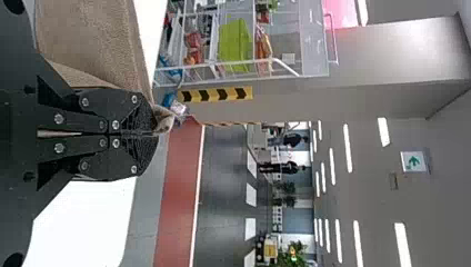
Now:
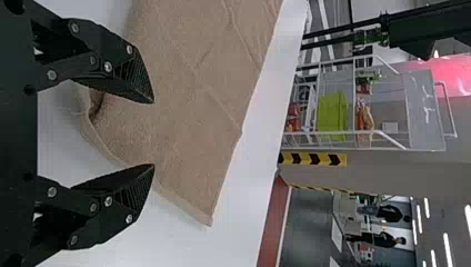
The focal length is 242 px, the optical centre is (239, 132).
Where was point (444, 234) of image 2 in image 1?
[330, 149]
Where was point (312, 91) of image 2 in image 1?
[215, 21]
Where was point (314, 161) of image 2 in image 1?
[222, 97]
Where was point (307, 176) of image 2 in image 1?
[217, 112]
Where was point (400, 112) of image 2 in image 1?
[296, 43]
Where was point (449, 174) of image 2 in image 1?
[332, 97]
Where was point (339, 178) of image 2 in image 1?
[247, 111]
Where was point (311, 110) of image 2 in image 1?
[215, 43]
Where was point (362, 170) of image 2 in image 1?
[266, 101]
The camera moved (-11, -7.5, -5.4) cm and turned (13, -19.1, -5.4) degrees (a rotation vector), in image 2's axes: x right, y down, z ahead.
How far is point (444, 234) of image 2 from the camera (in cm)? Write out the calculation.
Same point in image 1: (330, 149)
Lens distortion: small
Without the rotation = (330, 149) rotated by (-13, 19.1, 5.4) degrees = (443, 233)
Shift in x = 443 - 444 = -1 px, too small to triangulate
Estimated depth ~ 670.2 cm
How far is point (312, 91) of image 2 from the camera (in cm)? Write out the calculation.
Same point in image 1: (215, 21)
Lens distortion: small
Without the rotation = (215, 21) rotated by (-13, 19.1, 5.4) degrees = (304, 82)
Shift in y = 82 - 91 = -9 px, too small to triangulate
Estimated depth ~ 248.7 cm
